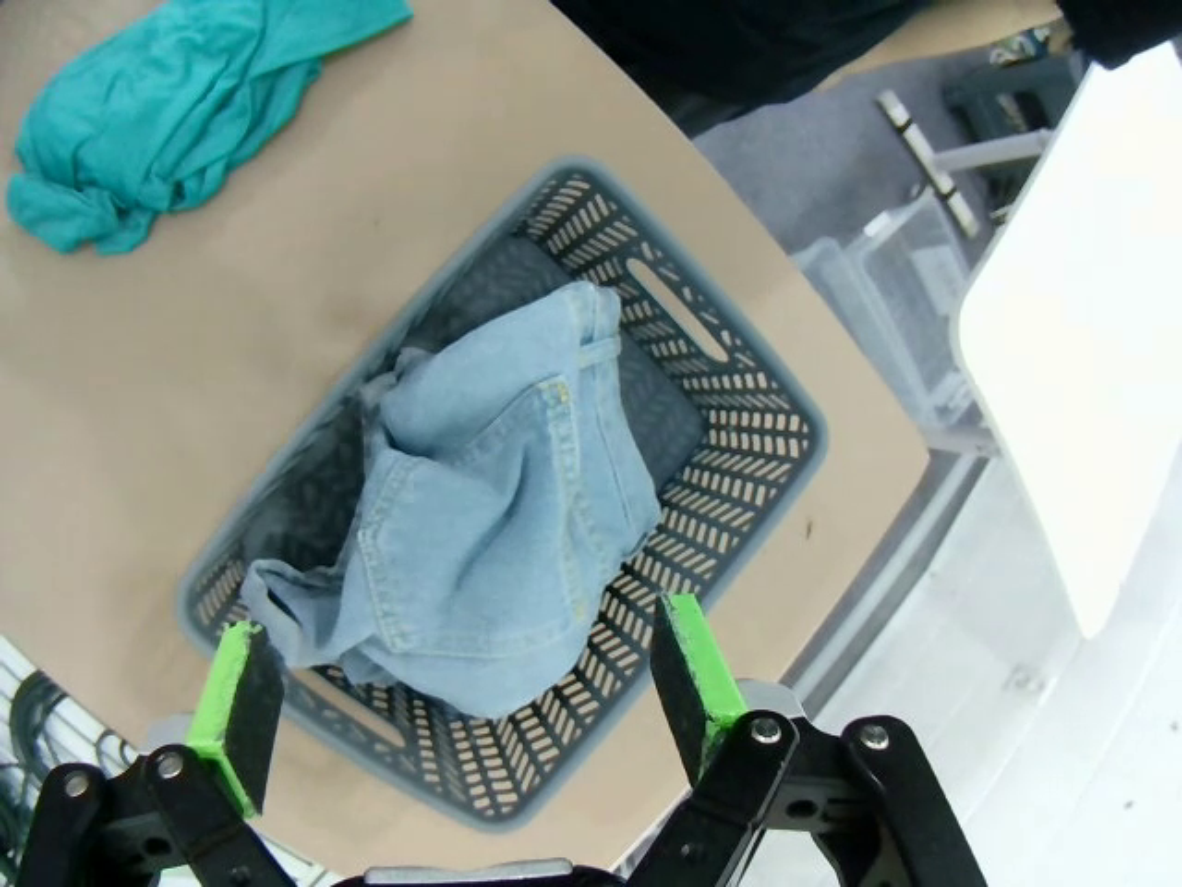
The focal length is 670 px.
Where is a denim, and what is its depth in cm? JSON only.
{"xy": [506, 503], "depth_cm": 30.6}
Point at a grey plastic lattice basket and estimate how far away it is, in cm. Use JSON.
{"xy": [728, 462], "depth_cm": 42.5}
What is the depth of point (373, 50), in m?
0.37
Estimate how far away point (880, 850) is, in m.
0.08
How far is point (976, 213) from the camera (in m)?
1.66
